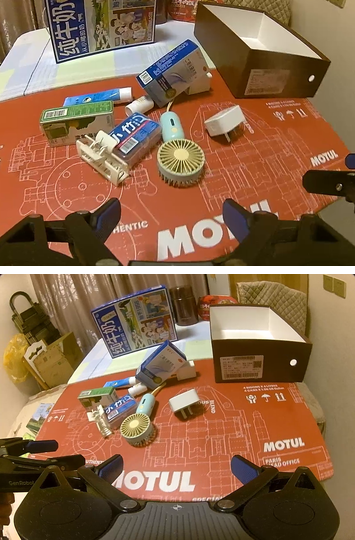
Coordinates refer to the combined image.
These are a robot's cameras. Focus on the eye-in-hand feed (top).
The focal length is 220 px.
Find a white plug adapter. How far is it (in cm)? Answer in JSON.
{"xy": [225, 123], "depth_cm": 32.5}
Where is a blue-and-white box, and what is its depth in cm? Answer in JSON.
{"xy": [175, 73], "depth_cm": 35.5}
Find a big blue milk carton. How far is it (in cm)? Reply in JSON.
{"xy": [103, 11], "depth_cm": 43.4}
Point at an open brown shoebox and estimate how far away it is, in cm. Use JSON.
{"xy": [275, 76], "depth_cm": 40.3}
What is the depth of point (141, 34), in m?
0.530
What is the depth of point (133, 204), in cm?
27.6
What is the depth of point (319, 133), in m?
0.395
